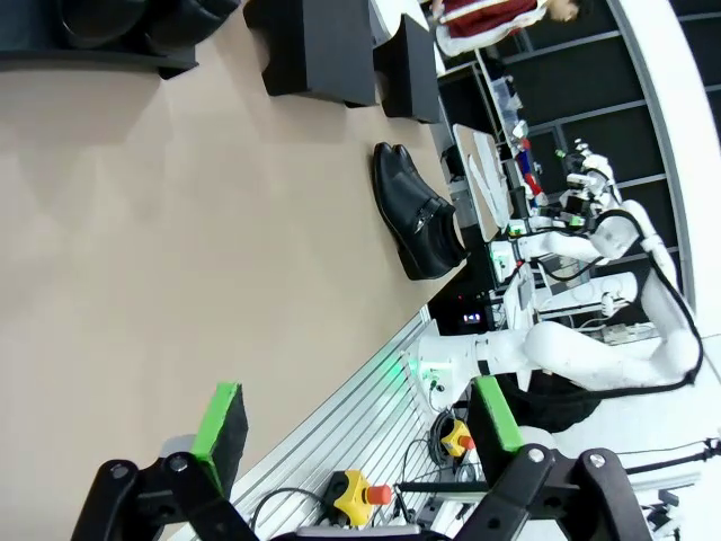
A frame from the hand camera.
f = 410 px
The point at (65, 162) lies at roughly 26.3cm from the camera.
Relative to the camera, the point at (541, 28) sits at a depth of 375.5cm.
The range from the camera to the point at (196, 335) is 35.8cm.
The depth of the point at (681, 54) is 287.4cm.
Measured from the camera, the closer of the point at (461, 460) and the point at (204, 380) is the point at (204, 380).
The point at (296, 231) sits 51.8cm from the camera.
